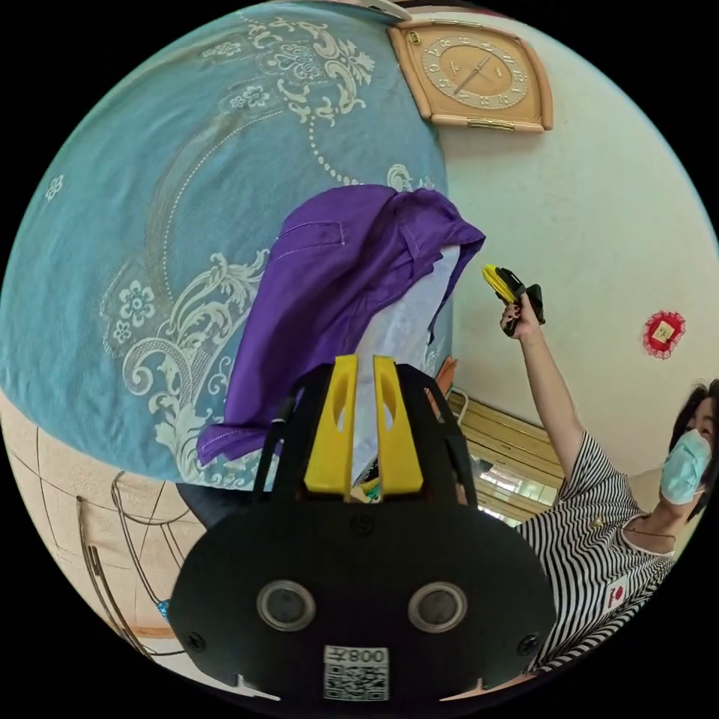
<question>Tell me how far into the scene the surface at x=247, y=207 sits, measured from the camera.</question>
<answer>Roughly 0.16 meters.</answer>
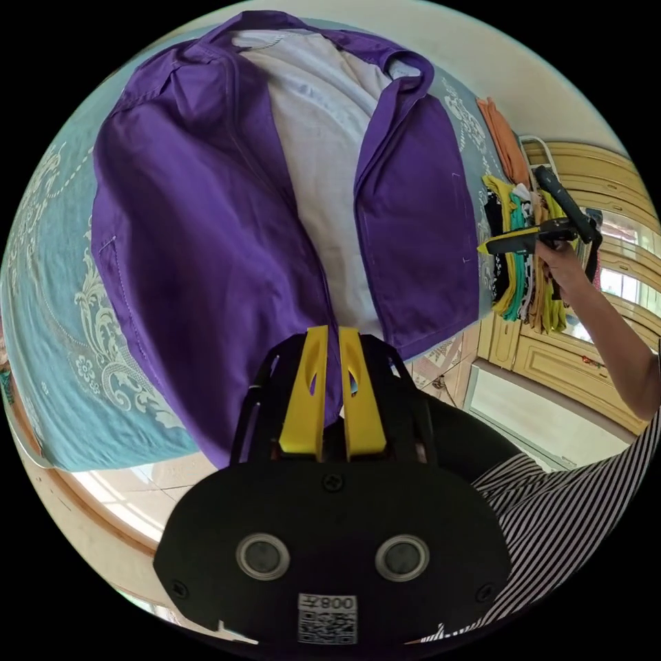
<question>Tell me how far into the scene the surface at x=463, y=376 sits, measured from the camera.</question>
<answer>Roughly 1.65 meters.</answer>
